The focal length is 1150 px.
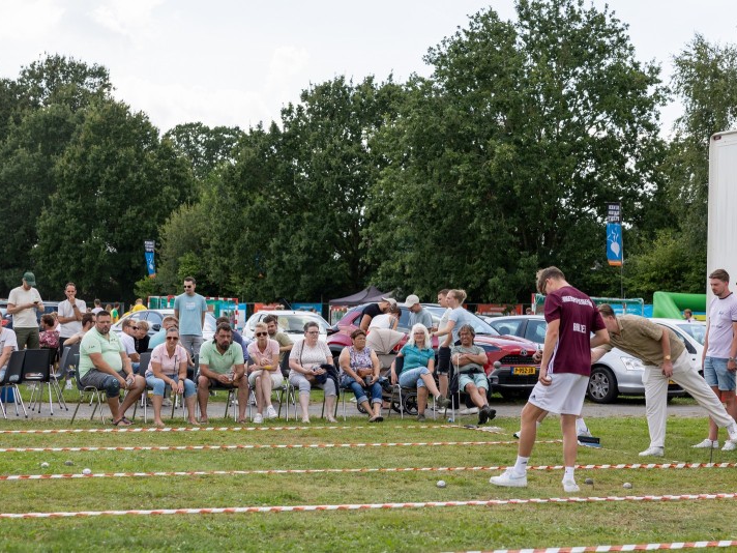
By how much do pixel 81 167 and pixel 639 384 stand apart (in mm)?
49889

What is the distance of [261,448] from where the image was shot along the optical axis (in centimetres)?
1190

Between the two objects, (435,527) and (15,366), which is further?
(15,366)

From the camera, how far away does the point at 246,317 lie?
51.1 m

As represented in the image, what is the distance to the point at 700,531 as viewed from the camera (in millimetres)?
7278

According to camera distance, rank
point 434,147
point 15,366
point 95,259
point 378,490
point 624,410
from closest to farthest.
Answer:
point 378,490, point 15,366, point 624,410, point 434,147, point 95,259

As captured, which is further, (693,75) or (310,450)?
(693,75)

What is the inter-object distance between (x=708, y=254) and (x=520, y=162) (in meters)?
27.4

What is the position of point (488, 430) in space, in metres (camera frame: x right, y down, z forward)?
(1.51, 1.94, 14.54)

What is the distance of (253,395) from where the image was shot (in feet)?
58.5

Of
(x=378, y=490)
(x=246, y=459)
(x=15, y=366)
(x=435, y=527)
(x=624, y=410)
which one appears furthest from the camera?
(x=624, y=410)

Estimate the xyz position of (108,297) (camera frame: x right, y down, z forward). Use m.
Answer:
(-15.87, 1.29, 70.34)

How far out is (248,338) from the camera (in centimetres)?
2566

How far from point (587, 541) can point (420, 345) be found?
9.85 meters

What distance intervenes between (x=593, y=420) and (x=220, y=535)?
10.2 m

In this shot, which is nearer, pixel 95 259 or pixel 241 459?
pixel 241 459

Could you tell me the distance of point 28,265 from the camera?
72.2 metres

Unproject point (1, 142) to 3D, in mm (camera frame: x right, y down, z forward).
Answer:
(-22514, -8225, 70810)

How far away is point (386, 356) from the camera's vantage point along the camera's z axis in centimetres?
1778

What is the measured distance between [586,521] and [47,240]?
6156cm

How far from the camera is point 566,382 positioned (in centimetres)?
931

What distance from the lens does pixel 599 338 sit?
979 cm

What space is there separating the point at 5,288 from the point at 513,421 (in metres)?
61.9
